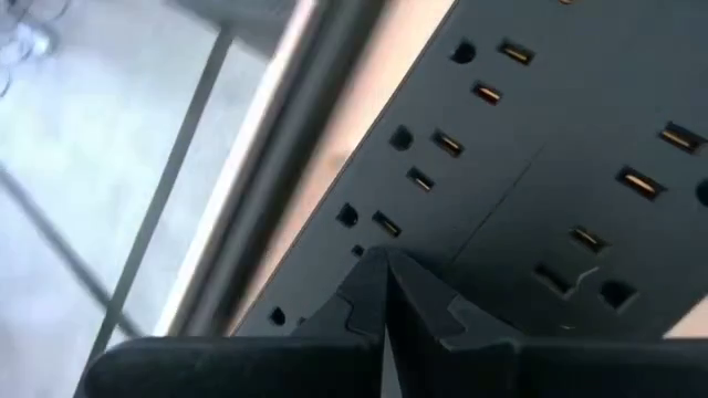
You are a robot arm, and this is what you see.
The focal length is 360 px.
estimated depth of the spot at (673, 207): 8.0cm.
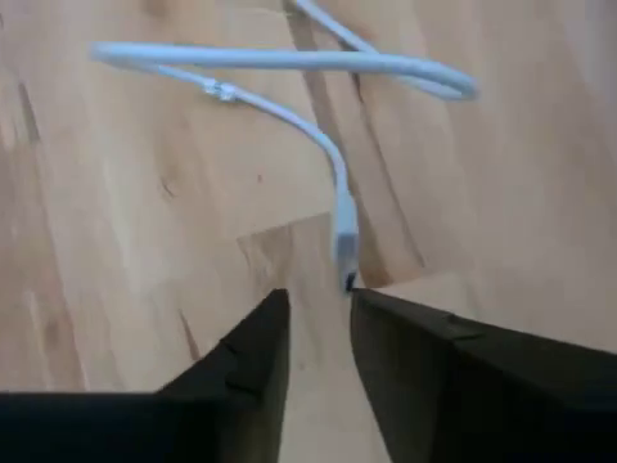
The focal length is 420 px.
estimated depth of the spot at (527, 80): 14.6cm.
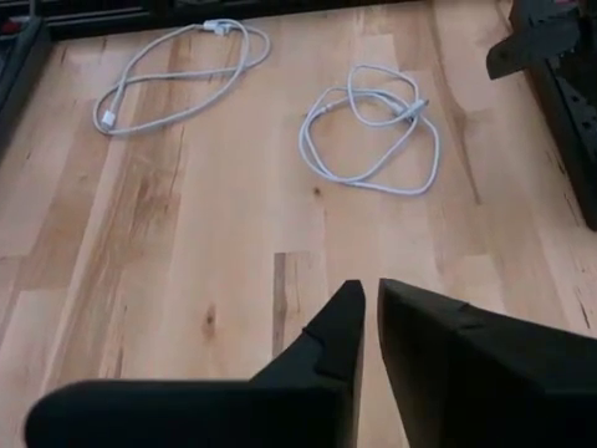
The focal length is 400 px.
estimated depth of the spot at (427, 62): 43.4cm.
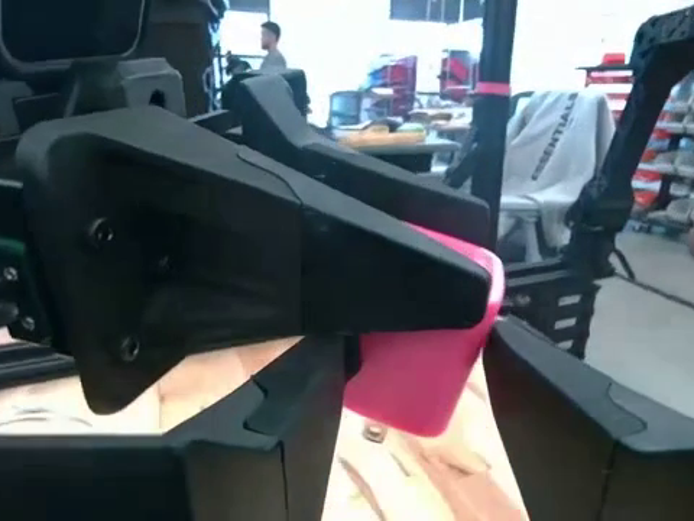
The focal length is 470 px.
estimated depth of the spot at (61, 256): 8.9cm.
